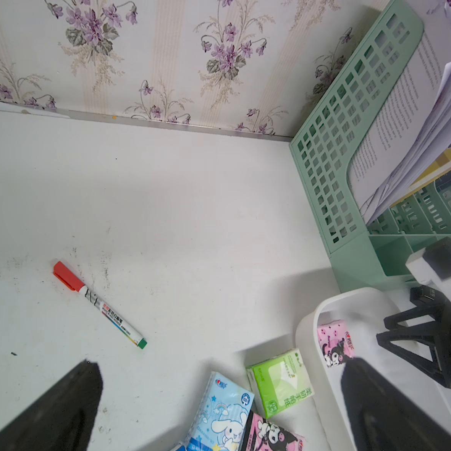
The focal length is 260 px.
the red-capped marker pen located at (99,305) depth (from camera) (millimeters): 309
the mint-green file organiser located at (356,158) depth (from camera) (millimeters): 413
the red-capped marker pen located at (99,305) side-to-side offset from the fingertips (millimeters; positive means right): -149
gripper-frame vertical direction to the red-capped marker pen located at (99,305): down
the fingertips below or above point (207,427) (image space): above
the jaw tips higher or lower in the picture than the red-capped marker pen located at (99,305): lower
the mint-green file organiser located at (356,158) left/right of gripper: right
